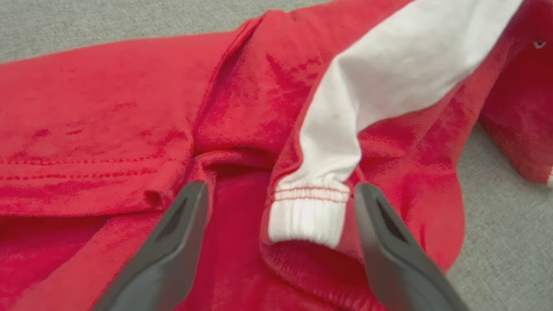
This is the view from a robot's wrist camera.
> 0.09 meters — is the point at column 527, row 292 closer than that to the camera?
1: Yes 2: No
2
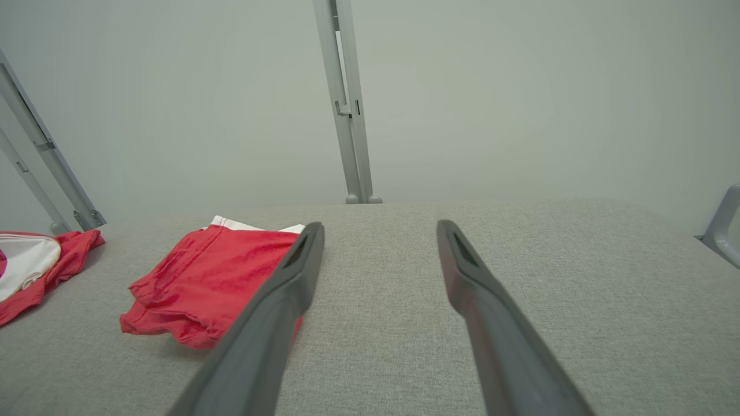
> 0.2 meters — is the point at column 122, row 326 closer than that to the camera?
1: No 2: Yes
1
